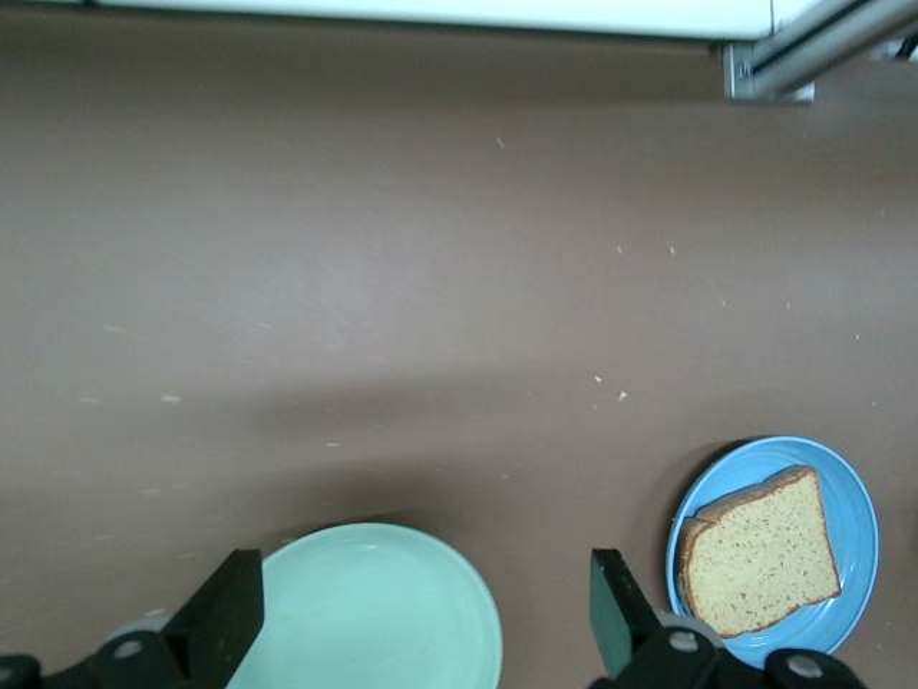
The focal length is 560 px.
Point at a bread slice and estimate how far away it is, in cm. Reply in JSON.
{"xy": [756, 560], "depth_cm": 44.4}
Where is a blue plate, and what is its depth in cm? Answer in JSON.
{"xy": [818, 627], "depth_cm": 46.6}
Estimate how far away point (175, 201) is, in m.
0.36
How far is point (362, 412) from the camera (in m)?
0.39
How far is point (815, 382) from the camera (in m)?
0.47
